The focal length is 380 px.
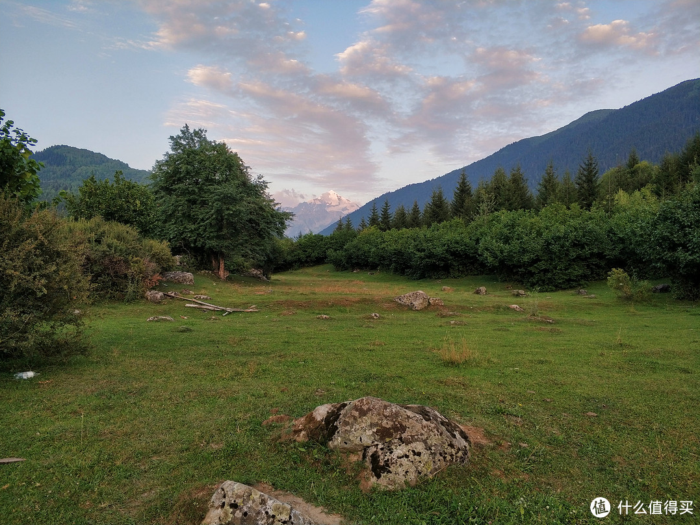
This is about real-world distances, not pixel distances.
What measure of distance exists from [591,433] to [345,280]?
47.3m

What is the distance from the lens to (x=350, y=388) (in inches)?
336

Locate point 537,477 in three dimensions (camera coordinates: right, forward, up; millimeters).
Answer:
(2509, 5107, -2872)

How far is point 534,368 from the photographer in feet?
34.7

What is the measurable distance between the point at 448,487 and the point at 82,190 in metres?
41.6

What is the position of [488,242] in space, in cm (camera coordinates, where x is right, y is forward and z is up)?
(1387, 3830, 198)

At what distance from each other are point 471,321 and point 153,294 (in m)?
18.2

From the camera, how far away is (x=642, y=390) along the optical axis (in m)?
8.59

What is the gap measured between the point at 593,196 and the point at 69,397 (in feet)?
271

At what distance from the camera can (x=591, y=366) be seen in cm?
1071

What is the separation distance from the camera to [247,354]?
11.8 meters

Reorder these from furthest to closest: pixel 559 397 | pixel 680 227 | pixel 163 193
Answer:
pixel 163 193 → pixel 680 227 → pixel 559 397

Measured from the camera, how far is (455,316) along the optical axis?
20.6 meters

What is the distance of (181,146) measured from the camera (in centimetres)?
3724

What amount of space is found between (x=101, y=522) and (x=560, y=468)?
5779 mm

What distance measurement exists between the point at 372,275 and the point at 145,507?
55.1m

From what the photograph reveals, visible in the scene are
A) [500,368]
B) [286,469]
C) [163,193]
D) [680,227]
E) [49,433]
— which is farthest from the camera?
[163,193]

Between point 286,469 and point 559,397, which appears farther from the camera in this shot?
point 559,397

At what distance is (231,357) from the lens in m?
11.3

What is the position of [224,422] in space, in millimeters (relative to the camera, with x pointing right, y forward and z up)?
(-2193, 6673, -2790)

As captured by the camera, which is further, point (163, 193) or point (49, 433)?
point (163, 193)

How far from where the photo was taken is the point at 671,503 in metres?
4.62

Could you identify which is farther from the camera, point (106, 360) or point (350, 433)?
point (106, 360)
